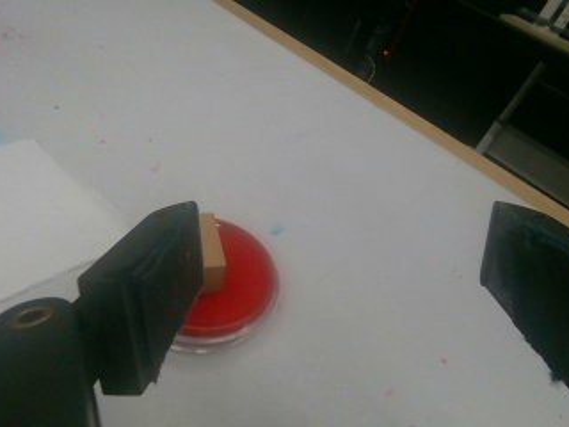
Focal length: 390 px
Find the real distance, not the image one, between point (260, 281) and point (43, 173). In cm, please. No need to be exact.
15 cm
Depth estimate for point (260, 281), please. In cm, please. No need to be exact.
21 cm
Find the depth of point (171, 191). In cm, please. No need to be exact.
26 cm
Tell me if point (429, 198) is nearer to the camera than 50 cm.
Yes
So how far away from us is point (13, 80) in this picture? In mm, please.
306 mm
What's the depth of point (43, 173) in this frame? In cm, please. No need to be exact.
25 cm
